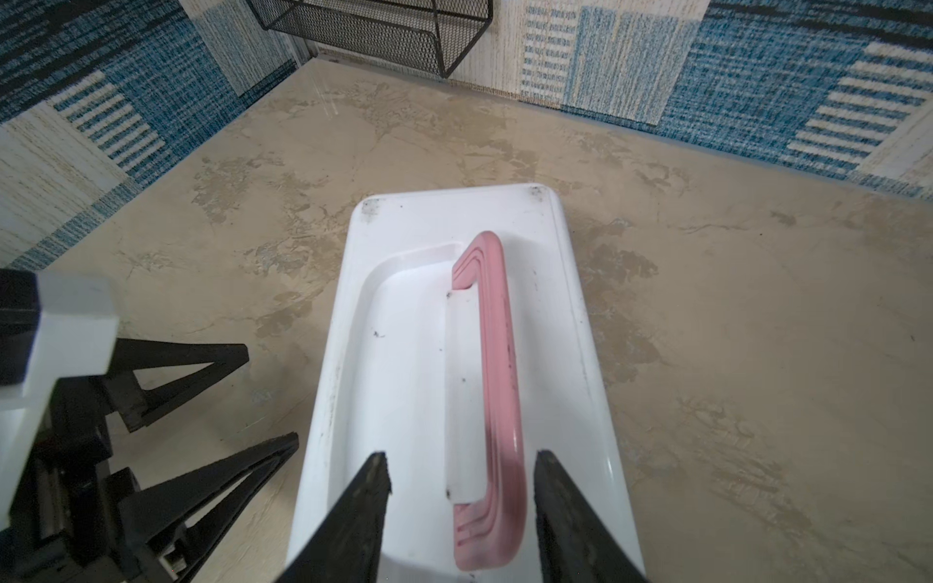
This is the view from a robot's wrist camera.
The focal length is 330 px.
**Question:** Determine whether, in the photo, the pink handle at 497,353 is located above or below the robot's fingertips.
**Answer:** In the photo, the pink handle at 497,353 is above the robot's fingertips.

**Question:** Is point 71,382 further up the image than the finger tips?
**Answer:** Yes.

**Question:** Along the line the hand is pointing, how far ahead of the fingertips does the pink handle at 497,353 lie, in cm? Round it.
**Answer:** About 4 cm, forward only.

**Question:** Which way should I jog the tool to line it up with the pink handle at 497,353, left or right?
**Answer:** The answer is right.

